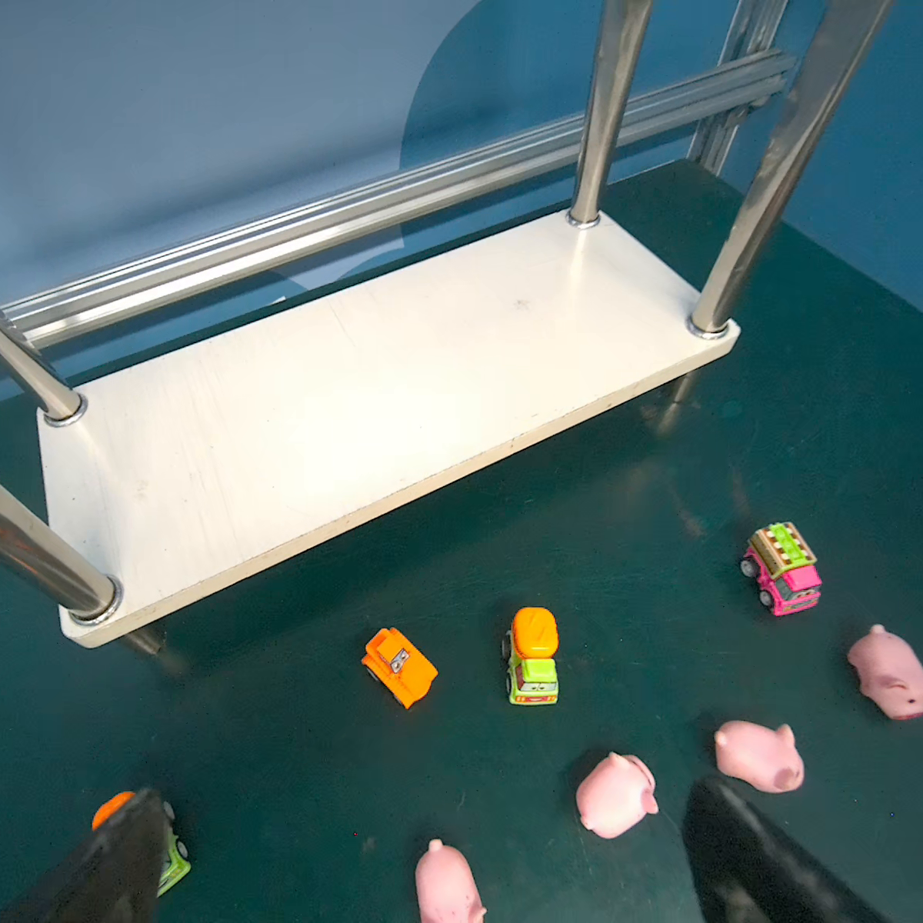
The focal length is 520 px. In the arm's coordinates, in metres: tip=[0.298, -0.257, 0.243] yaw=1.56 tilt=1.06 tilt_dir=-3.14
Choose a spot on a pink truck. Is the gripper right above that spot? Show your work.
Pink truck: at (784, 570)
Going straight down, the gripper lands at: (425, 857)
Gap right in the picture: about 0.230 m
Gap up in the picture: about 0.140 m
Picture right, in the arm's axes = (cos(yaw), sin(yaw)) = (cos(1.56), sin(1.56)) = (0.011, 1.000)
Picture up, in the arm's axes = (-sin(yaw), cos(yaw)) = (-1.000, 0.011)
Move = gap right * picture right + gap up * picture up = 0.230 * (0.011, 1.000) + 0.140 * (-1.000, 0.011) = (-0.137, 0.232) m
Target = tip + move = (0.298, -0.257) + (-0.137, 0.232) = (0.161, -0.025) m
Length of the move = sqrt((-0.137)^2 + 0.232^2) = 0.269 m
Lined up (within 0.02 m)? 0.269 >= 0.02, so no
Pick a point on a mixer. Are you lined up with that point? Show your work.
Mixer: at (532, 660)
Going straight down, the gripper lands at: (425, 857)
Gap right in the picture: about 0.065 m
Gap up in the picture: about 0.091 m
Picture right, in the arm's axes = (cos(yaw), sin(yaw)) = (cos(1.56), sin(1.56)) = (0.011, 1.000)
Picture up, in the arm's axes = (-sin(yaw), cos(yaw)) = (-1.000, 0.011)
Move = gap right * picture right + gap up * picture up = 0.065 * (0.011, 1.000) + 0.091 * (-1.000, 0.011) = (-0.090, 0.066) m
Target = tip + move = (0.298, -0.257) + (-0.090, 0.066) = (0.208, -0.191) m
Length of the move = sqrt((-0.090)^2 + 0.066^2) = 0.112 m
Lined up (within 0.02 m)? 0.112 >= 0.02, so no
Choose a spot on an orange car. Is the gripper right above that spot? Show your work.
Orange car: at (399, 668)
Going straight down, the gripper lands at: (425, 857)
Gap right in the picture: about -0.014 m
Gap up in the picture: about 0.089 m
Picture right, in the arm's axes = (cos(yaw), sin(yaw)) = (cos(1.56), sin(1.56)) = (0.011, 1.000)
Picture up, in the arm's axes = (-sin(yaw), cos(yaw)) = (-1.000, 0.011)
Move = gap right * picture right + gap up * picture up = -0.014 * (0.011, 1.000) + 0.089 * (-1.000, 0.011) = (-0.089, -0.013) m
Target = tip + move = (0.298, -0.257) + (-0.089, -0.013) = (0.209, -0.270) m
Length of the move = sqrt((-0.089)^2 + (-0.013)^2) = 0.090 m
Lined up (within 0.02 m)? 0.090 >= 0.02, so no
